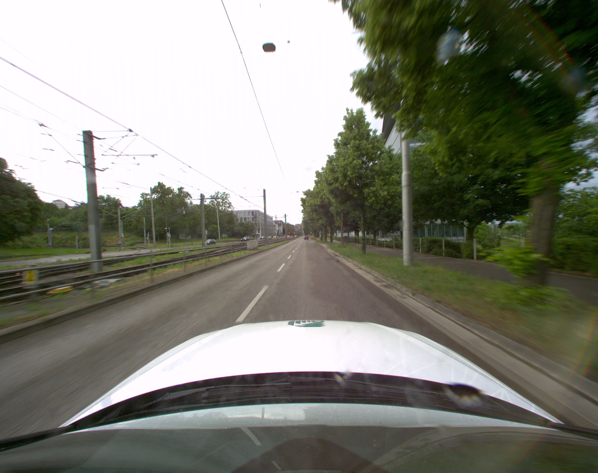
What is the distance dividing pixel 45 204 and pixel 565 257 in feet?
177

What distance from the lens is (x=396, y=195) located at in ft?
40.1

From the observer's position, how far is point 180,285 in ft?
24.0

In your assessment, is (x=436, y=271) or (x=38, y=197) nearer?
(x=436, y=271)

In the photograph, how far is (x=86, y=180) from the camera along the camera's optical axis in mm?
11736

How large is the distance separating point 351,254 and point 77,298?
11567mm

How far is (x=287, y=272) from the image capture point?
31.2 ft

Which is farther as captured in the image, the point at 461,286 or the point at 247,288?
the point at 247,288

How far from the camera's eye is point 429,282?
19.9ft

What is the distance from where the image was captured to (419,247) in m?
16.9

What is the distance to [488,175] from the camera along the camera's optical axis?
10.3 m

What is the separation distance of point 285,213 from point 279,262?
51.4 meters

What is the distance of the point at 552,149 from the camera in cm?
397

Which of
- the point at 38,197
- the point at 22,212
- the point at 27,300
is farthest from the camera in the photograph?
the point at 38,197

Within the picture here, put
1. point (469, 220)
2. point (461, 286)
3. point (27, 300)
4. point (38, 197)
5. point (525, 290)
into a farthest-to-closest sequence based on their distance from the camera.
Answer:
point (38, 197)
point (469, 220)
point (27, 300)
point (461, 286)
point (525, 290)

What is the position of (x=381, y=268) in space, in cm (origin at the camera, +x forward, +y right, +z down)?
(859, 300, 128)

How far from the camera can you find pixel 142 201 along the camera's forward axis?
200ft

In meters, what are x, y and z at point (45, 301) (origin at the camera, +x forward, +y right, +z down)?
(5.70, -6.57, 1.67)

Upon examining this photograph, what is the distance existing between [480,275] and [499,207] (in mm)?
10504

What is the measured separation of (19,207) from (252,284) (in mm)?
41985

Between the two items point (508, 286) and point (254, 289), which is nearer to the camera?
point (508, 286)

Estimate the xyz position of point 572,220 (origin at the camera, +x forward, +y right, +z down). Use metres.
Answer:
(25.99, 31.26, -1.67)

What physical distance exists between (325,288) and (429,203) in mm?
11848
